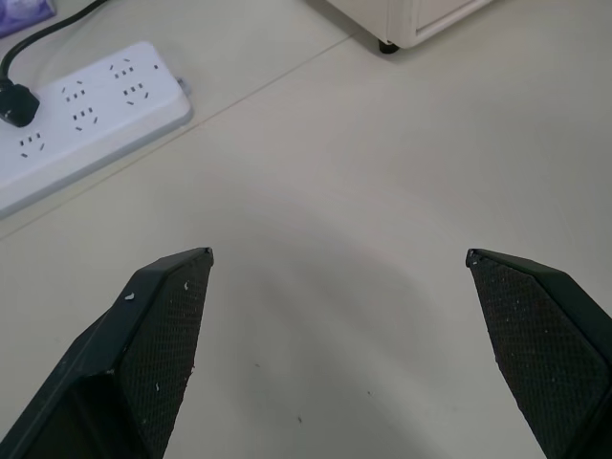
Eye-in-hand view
Input: For my depth test, please say which of the point at <69, 184> and the point at <538, 292> is the farther object.
(A) the point at <69, 184> (B) the point at <538, 292>
Output: (A) the point at <69, 184>
Input: Guess how far the point at <276, 98> is from the lens.
(A) 46 centimetres (B) 72 centimetres (C) 30 centimetres
Output: (C) 30 centimetres
Input: Looking at this photo, what's the depth of the point at <199, 299>?
(A) 22 centimetres (B) 33 centimetres (C) 14 centimetres (D) 9 centimetres
Output: (D) 9 centimetres
